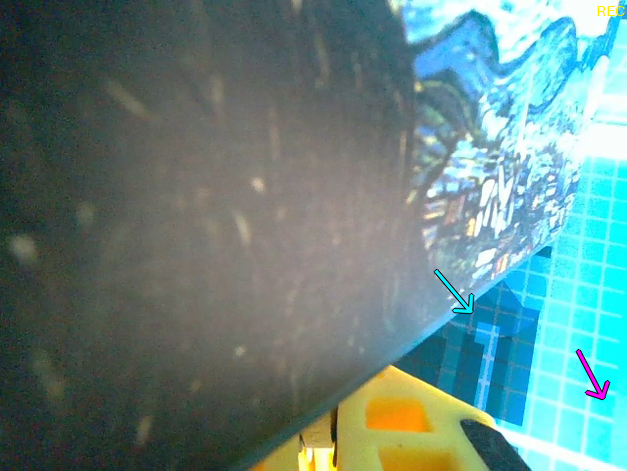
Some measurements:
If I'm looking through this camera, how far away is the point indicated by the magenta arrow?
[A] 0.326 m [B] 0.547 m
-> B
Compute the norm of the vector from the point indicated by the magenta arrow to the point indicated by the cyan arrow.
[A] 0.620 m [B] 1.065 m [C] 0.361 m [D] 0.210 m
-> D
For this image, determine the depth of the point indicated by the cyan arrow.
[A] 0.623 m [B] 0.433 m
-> A
